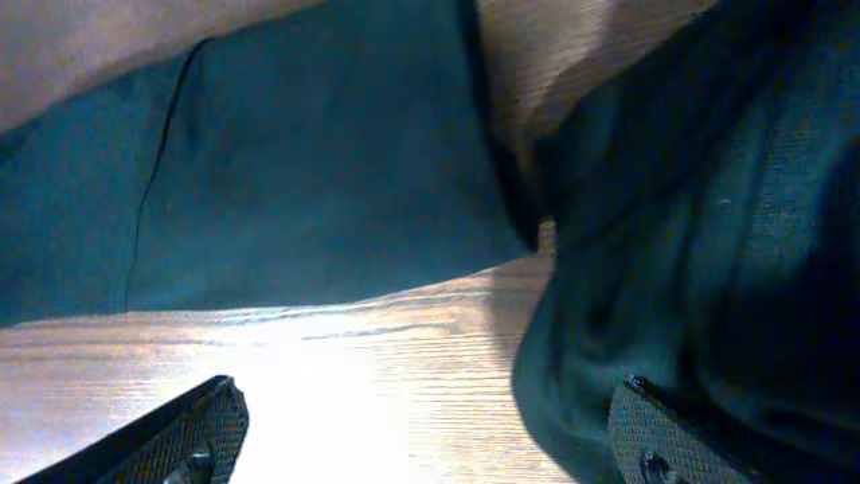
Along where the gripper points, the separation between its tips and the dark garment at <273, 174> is 0.077 m.
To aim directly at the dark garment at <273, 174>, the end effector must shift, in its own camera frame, up.
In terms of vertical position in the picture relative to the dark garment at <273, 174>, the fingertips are further down.
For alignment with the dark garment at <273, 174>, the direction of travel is left.
